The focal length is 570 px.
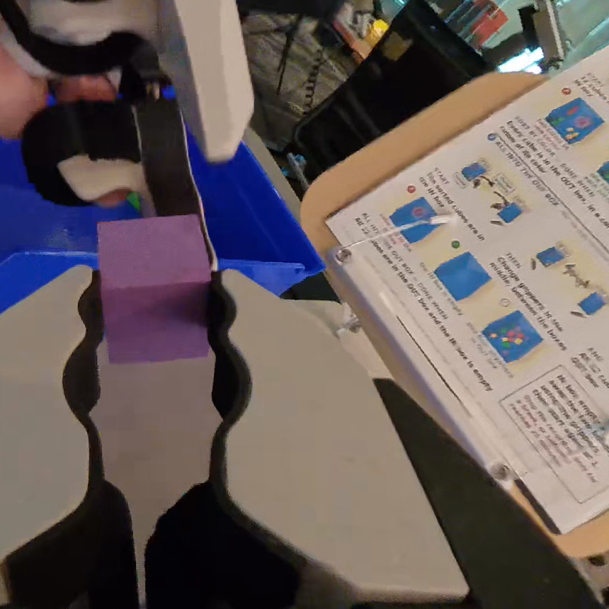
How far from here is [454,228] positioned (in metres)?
0.502

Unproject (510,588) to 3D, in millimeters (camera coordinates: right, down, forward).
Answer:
(21, 32, 71)

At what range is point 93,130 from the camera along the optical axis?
18.3 centimetres

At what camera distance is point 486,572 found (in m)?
0.072

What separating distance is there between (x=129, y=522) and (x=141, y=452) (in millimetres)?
48

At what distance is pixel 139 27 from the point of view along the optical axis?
5.55 inches

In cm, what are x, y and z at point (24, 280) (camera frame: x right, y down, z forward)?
(-13.2, -1.1, 24.3)

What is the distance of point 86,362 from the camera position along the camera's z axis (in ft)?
0.308

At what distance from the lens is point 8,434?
7.3cm

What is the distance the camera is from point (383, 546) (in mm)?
72

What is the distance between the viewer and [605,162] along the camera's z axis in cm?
51.6

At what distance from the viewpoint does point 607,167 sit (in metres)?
0.516

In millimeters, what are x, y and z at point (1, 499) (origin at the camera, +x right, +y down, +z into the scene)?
(-39, 25, 65)
